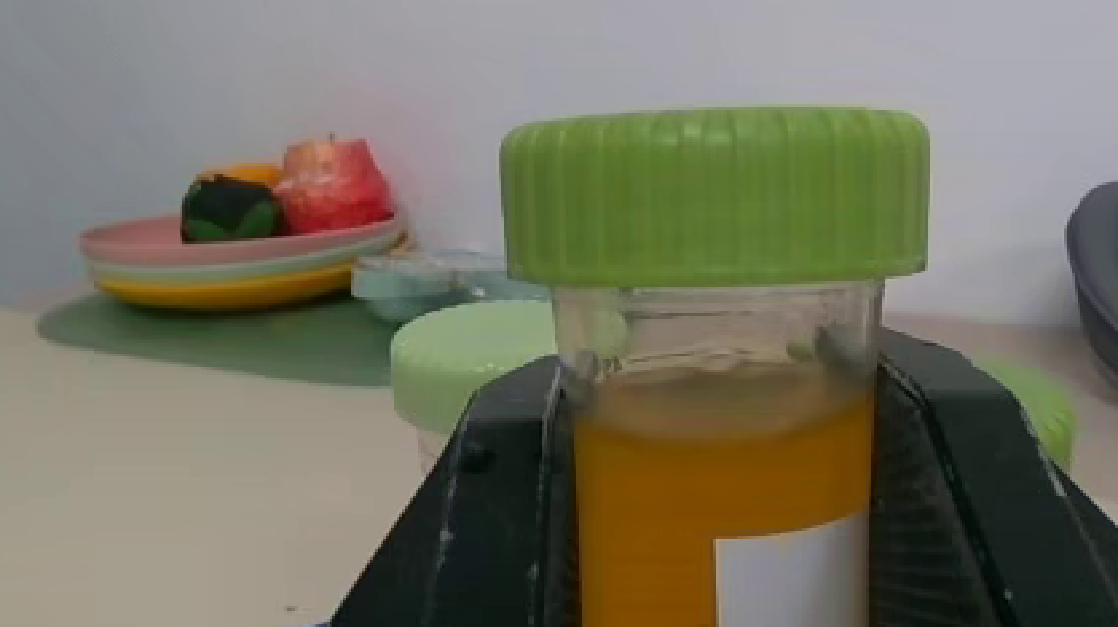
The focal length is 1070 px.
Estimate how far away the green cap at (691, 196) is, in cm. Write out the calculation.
True size ~ 3.1 cm
Endpoints: (502, 196), (926, 196)
Size in pixels = 926 - 502 = 424 px
Depth = focal length * true size / size in pixels = 1070 * 3.1 / 424 = 7.8 cm
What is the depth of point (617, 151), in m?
0.072
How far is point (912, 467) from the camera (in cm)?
7.5
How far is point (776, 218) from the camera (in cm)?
7.1
